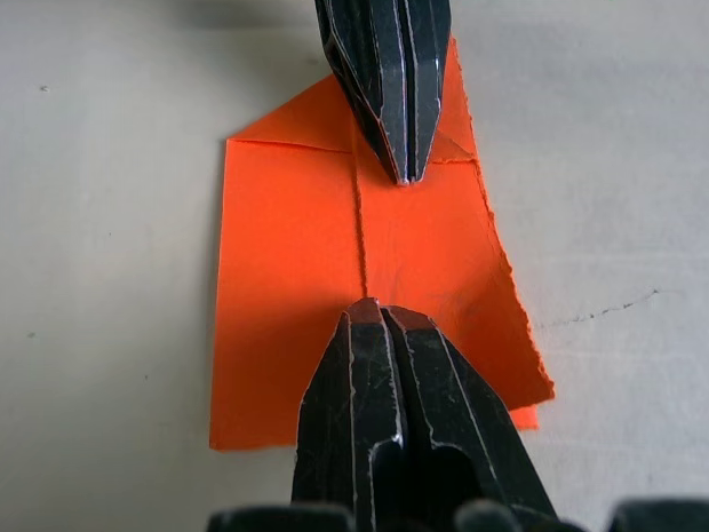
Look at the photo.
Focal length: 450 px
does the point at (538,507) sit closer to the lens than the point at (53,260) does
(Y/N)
Y
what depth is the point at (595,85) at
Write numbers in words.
Fifteen centimetres
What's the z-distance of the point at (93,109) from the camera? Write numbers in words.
Twelve centimetres
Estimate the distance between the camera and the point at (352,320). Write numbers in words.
Nine centimetres
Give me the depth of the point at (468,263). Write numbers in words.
Twelve centimetres
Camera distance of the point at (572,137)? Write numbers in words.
Fourteen centimetres
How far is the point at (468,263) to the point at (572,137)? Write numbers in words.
Six centimetres
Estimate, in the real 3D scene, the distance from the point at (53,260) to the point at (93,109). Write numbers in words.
Four centimetres
